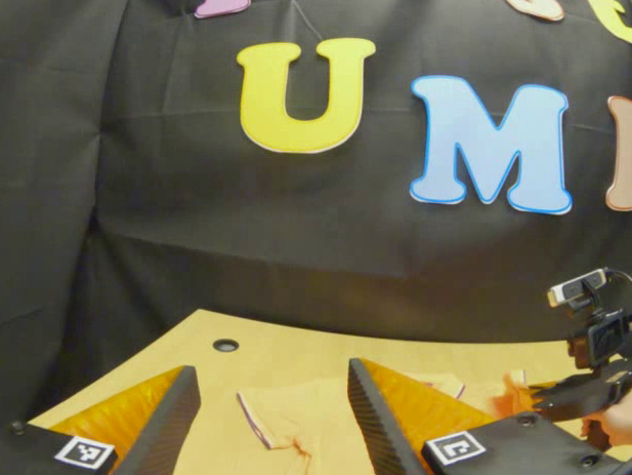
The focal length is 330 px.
Q1. camera distance: the wooden table @ 191,347 less than point 363,243? Write 1 for yes and 0 for no.
A1. 1

Q2. Has point 491,289 got more than 15 in of space between it and the camera? Write 1 for yes and 0 for no.
A2. 1

Q3. How far is the wooden table @ 191,347 away from point 318,39? Report lengths in inches.
A3. 37.5 in

